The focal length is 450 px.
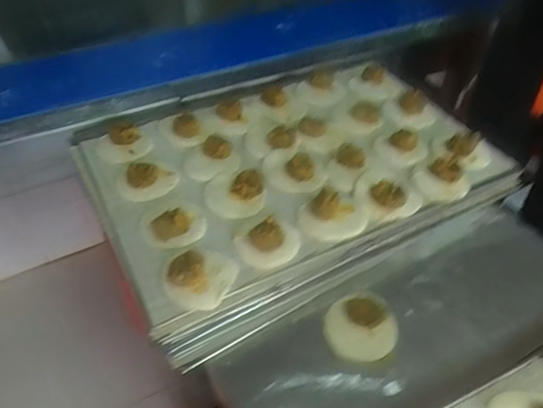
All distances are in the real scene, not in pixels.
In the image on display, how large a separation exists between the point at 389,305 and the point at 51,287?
1.398 metres

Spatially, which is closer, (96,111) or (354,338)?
(354,338)

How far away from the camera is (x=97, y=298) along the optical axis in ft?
5.251

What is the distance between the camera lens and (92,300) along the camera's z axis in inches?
62.90

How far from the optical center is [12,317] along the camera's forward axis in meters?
1.552

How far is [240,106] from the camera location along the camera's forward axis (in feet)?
2.544

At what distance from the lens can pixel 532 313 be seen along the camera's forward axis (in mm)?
581

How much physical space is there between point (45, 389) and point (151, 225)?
1.256 meters

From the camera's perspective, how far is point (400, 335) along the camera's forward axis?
0.545 metres

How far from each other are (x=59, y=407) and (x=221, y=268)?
1.323 meters

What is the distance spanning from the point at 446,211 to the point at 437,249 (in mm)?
70

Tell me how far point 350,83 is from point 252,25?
487 millimetres

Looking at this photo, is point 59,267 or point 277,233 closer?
point 277,233

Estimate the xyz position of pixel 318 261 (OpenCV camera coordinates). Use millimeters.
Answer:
(60, 73, 580)

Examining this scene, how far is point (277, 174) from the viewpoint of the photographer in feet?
2.186

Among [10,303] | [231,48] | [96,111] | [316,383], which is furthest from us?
[10,303]

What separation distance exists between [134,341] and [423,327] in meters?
1.296

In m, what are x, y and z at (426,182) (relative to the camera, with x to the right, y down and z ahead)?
(0.222, -0.031, 0.652)

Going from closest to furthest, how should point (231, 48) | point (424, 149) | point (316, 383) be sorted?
point (316, 383) < point (424, 149) < point (231, 48)

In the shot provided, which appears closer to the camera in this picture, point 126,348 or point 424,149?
point 424,149

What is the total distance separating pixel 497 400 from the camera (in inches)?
16.12

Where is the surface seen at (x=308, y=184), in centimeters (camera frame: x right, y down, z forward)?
(5.4, -2.8, 65.9)

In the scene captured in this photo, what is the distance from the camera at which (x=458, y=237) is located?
667mm
